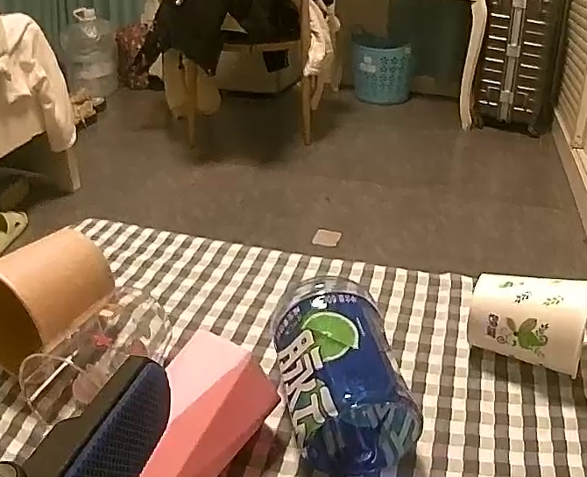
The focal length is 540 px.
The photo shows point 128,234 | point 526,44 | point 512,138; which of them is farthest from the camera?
point 512,138

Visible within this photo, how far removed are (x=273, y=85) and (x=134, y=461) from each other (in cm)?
250.5

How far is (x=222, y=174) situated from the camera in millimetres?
1877

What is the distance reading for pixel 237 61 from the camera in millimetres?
2430

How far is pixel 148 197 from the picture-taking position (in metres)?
1.735

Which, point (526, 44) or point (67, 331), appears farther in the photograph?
point (526, 44)

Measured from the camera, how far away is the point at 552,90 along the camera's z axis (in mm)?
2336

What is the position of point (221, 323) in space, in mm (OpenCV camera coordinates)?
(-56, 64, 407)

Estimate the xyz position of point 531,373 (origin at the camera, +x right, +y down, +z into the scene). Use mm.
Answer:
(165, 98, 349)

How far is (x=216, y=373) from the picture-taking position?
0.284 metres

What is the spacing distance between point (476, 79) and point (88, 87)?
191.6 cm

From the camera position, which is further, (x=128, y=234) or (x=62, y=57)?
(x=62, y=57)

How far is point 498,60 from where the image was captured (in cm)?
209.3

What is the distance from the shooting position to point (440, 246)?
1477 mm

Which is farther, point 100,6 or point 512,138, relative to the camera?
point 100,6

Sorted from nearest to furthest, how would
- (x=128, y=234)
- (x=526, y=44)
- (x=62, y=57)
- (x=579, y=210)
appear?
(x=128, y=234)
(x=579, y=210)
(x=526, y=44)
(x=62, y=57)

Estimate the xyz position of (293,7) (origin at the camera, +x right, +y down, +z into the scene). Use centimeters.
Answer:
(-2.0, -80.7, 178.7)

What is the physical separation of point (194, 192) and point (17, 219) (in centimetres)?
59.6

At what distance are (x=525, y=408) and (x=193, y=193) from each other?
154.1cm

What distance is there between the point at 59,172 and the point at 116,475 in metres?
1.813

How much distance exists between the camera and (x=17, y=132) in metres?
1.422

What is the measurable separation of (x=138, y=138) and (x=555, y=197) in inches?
65.10

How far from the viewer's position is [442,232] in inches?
60.61
